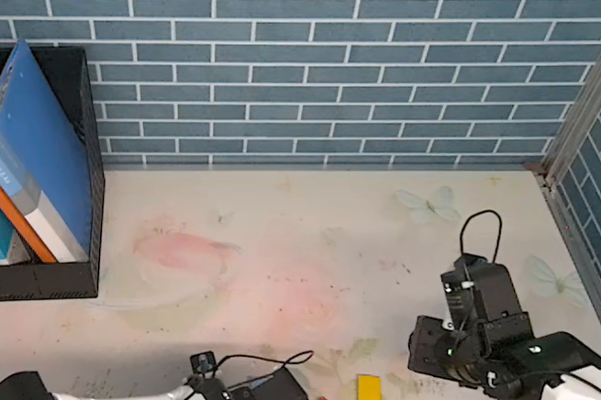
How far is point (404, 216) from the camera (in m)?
1.180
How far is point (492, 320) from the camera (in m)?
0.654
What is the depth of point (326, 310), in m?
1.050
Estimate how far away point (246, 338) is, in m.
1.020
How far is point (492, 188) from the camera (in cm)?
122.6
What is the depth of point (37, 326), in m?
1.031
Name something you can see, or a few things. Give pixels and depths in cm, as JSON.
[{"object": "orange spine book", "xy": [21, 227], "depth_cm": 94.4}]
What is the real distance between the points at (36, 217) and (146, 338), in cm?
24.4
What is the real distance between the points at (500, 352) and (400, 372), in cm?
37.4
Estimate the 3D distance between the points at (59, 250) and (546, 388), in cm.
65.9
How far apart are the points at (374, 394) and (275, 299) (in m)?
0.213
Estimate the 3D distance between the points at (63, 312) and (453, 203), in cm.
70.2
